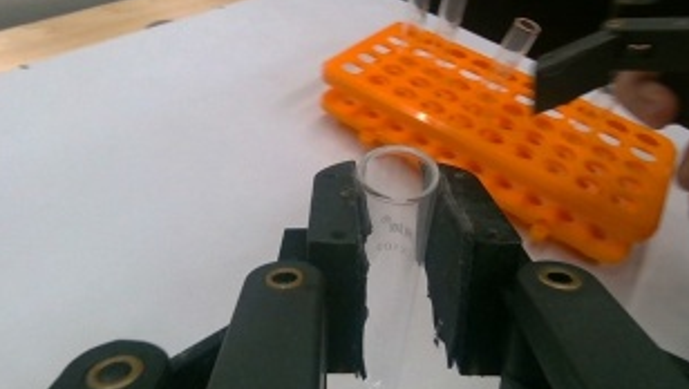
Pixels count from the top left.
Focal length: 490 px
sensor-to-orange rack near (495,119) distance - 343 mm.
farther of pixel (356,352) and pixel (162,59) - Pixel (162,59).
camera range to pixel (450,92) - 356 mm.
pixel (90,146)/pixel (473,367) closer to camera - Pixel (473,367).
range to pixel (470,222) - 85 mm.
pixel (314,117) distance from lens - 388 mm.
